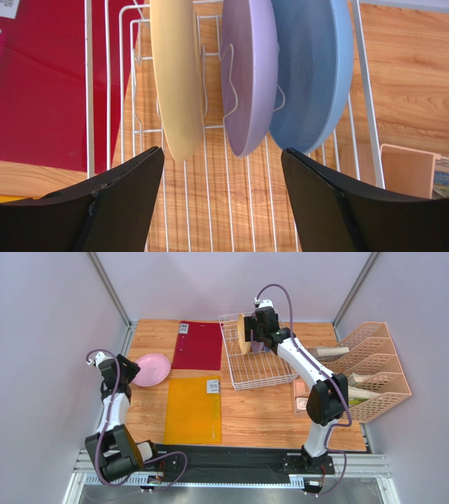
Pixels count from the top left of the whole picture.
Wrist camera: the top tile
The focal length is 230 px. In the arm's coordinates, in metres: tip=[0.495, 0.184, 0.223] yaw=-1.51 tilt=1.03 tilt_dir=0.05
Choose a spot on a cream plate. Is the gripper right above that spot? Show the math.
Cream plate: at (176, 78)
Where the gripper would land: (219, 155)
Error right in the image ≈ -0.031 m
Error up in the image ≈ 0.051 m
Image right, in the arm's axes = (cos(yaw), sin(yaw)) = (cos(-1.51), sin(-1.51)) = (0.061, -0.998)
Image up, in the arm's axes = (-sin(yaw), cos(yaw)) = (0.998, 0.061)
Move = error right * image right + error up * image up = -0.031 * (0.061, -0.998) + 0.051 * (0.998, 0.061) = (0.049, 0.034) m
Target = tip + move = (0.495, 0.184) + (0.049, 0.034) = (0.544, 0.218) m
Distance to move = sqrt(0.049^2 + 0.034^2) = 0.060 m
Lined up (within 0.02 m)? 0.060 >= 0.02, so no
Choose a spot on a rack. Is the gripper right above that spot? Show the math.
Rack: at (368, 94)
Where the gripper would land: (219, 155)
Error right in the image ≈ 0.164 m
Error up in the image ≈ 0.064 m
Image right, in the arm's axes = (cos(yaw), sin(yaw)) = (cos(-1.51), sin(-1.51)) = (0.061, -0.998)
Image up, in the arm's axes = (-sin(yaw), cos(yaw)) = (0.998, 0.061)
Move = error right * image right + error up * image up = 0.164 * (0.061, -0.998) + 0.064 * (0.998, 0.061) = (0.074, -0.160) m
Target = tip + move = (0.495, 0.184) + (0.074, -0.160) = (0.569, 0.024) m
Distance to move = sqrt(0.074^2 + (-0.160)^2) = 0.176 m
Lined up (within 0.02 m)? 0.176 >= 0.02, so no
